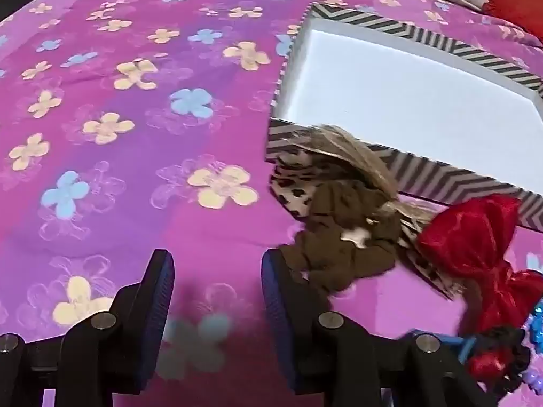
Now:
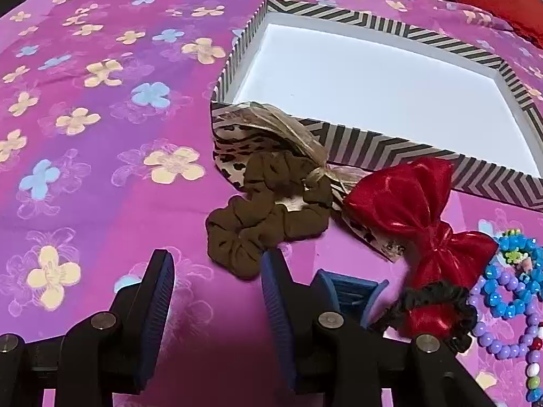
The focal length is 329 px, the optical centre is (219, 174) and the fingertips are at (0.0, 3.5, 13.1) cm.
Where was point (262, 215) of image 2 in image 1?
[332, 255]
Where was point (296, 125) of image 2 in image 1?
[368, 153]
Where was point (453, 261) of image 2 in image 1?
[511, 301]
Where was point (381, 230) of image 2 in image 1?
[449, 271]
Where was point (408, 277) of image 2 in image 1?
[468, 317]
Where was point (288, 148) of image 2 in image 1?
[359, 178]
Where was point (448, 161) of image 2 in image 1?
[514, 198]
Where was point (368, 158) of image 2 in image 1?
[430, 188]
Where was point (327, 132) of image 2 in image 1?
[394, 159]
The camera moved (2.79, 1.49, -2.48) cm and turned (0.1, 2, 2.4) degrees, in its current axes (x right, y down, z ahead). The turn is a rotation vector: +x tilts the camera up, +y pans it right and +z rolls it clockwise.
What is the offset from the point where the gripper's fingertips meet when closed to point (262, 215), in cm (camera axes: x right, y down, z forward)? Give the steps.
Same point in image 1: (332, 255)
Lens distortion: too large to triangulate
Depth by eye ≈ 17.8 cm
Right of the camera = (x - centre x) * depth / focal length = (262 - 219) * 17.8 / 329 = 2.3 cm
Down from the camera = (y - centre y) * depth / focal length = (215 - 174) * 17.8 / 329 = 2.2 cm
Offset = (right, down, depth) - fingertips = (2.3, 2.2, 17.8) - (0.0, 3.5, 13.1) = (2.3, -1.3, 4.7) cm
Would closing now pinch that exact spot? no
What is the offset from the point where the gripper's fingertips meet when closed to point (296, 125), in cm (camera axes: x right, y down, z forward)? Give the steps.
Same point in image 1: (368, 153)
Lens distortion: too large to triangulate
Depth by eye ≈ 19.1 cm
Right of the camera = (x - centre x) * depth / focal length = (296 - 219) * 19.1 / 329 = 4.5 cm
Down from the camera = (y - centre y) * depth / focal length = (125 - 174) * 19.1 / 329 = -2.8 cm
Offset = (right, down, depth) - fingertips = (4.5, -2.8, 19.1) - (0.0, 3.5, 13.1) = (4.5, -6.3, 6.0) cm
Would closing now pinch that exact spot? no
